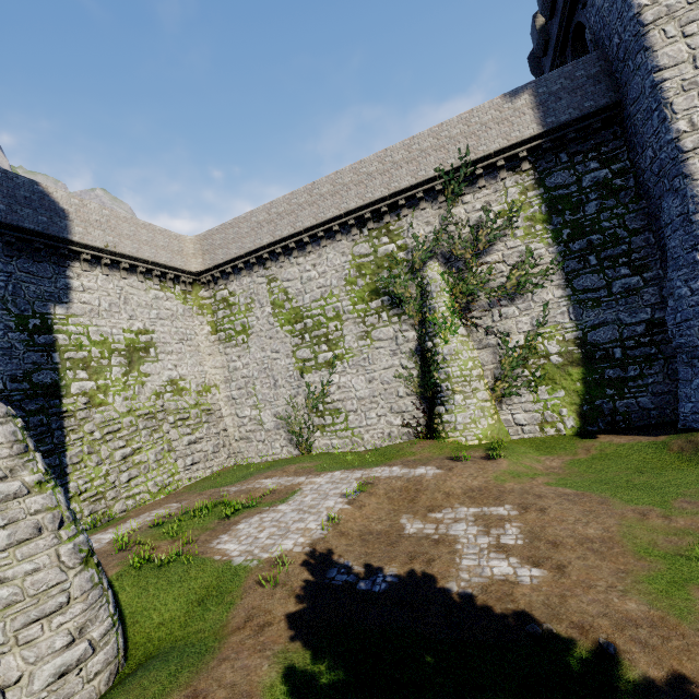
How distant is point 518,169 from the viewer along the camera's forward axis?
55.5 ft

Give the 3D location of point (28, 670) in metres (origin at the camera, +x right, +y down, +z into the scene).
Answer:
(-5.15, 5.15, 5.61)

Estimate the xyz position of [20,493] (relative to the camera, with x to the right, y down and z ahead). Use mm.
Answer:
(-5959, 2599, 6324)

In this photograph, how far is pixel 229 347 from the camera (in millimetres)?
23531

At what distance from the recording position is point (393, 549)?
9.22 meters

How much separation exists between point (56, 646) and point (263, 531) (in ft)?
18.6

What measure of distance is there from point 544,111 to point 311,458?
20.4 m

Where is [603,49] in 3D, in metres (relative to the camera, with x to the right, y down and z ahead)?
(11.06, -13.05, 15.22)

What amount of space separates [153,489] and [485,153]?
2302 centimetres

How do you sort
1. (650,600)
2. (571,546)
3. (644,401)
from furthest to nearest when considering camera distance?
(644,401) → (571,546) → (650,600)

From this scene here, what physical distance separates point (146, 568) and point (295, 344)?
13.7 meters

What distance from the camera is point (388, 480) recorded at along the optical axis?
44.9ft

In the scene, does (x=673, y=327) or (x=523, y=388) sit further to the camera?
(x=523, y=388)

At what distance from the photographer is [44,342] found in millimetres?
15328

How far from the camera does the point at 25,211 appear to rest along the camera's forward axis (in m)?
15.4

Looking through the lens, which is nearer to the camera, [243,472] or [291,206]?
[243,472]

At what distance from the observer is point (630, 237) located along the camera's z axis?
1524cm

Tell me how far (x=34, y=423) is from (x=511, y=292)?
21.6m

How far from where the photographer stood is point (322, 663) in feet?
19.3

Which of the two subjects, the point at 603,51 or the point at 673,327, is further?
the point at 603,51

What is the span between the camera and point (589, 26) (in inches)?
632

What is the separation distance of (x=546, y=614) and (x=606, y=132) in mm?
18925

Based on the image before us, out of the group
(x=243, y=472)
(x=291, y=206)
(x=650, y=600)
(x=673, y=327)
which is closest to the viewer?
(x=650, y=600)
